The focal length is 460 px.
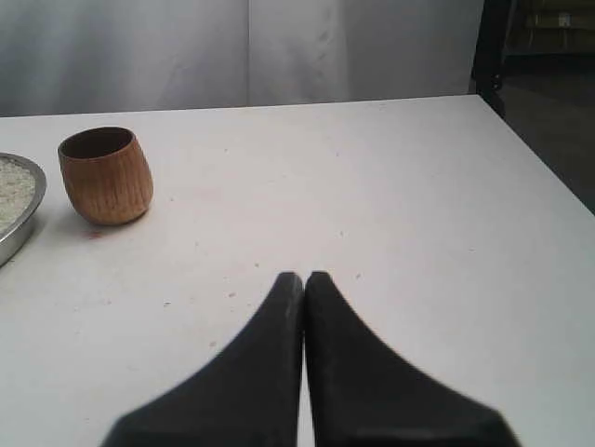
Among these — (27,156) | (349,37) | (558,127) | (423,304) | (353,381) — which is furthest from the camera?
(558,127)

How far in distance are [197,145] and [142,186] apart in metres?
0.164

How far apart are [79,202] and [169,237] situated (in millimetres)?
83

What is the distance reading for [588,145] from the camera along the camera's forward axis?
2.161m

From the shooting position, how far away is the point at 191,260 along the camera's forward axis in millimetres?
399

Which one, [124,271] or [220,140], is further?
[220,140]

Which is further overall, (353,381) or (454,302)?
(454,302)

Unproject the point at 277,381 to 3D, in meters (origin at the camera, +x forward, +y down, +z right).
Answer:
(0.070, 0.027, -0.003)

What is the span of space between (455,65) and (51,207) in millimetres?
731

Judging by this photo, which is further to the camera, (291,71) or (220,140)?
(291,71)

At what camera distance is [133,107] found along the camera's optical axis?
2.895 feet

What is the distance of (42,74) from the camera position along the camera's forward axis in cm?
84.5

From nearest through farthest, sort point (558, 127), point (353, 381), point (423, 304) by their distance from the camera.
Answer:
point (353, 381) → point (423, 304) → point (558, 127)

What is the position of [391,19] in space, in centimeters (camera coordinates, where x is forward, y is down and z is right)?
(81.8, -33.0, 16.9)

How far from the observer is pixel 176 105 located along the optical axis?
877 mm

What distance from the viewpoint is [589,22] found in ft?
9.492

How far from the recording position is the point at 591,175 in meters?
1.954

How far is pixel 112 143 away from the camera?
0.449 meters

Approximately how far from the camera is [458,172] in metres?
0.506

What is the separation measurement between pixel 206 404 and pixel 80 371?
0.292 metres

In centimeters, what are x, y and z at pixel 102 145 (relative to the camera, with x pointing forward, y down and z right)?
(44.9, -5.8, -18.9)

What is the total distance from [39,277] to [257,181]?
0.227 m

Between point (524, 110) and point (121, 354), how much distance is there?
8.747ft
